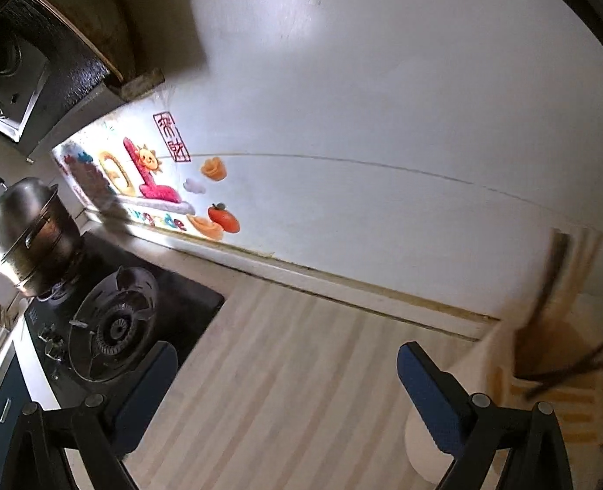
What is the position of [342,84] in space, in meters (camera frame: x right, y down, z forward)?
(0.031, -0.117, 0.169)

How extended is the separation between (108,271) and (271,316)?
436 mm

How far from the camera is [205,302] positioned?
40.4cm

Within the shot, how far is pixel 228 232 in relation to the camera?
1.298 ft

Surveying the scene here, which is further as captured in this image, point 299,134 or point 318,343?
point 318,343

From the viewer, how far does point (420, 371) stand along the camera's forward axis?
0.083 metres

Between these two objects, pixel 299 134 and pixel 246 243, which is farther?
pixel 246 243

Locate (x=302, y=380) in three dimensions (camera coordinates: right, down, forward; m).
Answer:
(0.003, 0.168, 0.303)

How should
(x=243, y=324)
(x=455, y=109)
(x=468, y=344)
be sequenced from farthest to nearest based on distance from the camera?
(x=243, y=324), (x=468, y=344), (x=455, y=109)

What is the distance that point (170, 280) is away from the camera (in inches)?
17.67

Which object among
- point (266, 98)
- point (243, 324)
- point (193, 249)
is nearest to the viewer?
point (266, 98)

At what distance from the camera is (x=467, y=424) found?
0.054m

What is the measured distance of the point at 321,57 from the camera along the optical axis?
0.516 feet

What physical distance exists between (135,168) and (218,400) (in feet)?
1.275

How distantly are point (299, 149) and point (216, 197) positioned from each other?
0.159 meters

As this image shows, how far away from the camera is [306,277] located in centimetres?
36.7

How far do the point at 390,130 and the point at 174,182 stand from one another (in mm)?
312

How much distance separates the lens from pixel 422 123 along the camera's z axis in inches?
6.45

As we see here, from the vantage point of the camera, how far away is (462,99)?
0.444ft

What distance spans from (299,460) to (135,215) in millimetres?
572

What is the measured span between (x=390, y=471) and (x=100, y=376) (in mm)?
434

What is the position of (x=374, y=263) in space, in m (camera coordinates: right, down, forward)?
(0.084, 0.021, 0.300)

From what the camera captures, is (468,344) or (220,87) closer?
(220,87)
